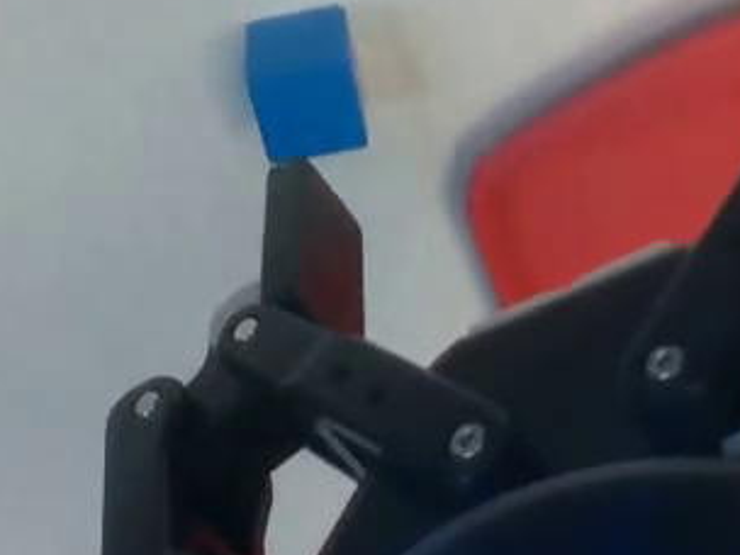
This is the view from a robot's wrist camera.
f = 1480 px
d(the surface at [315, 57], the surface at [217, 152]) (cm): 6.0
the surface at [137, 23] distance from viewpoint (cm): 41.5
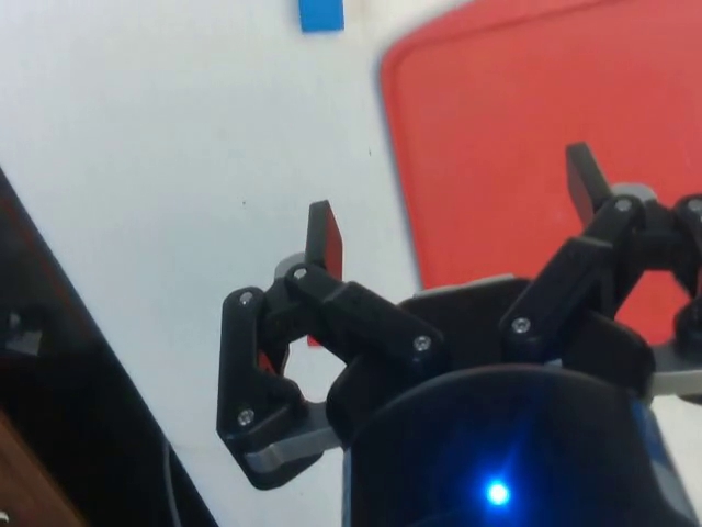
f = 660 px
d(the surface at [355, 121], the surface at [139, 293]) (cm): 26.2
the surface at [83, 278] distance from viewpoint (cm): 60.7
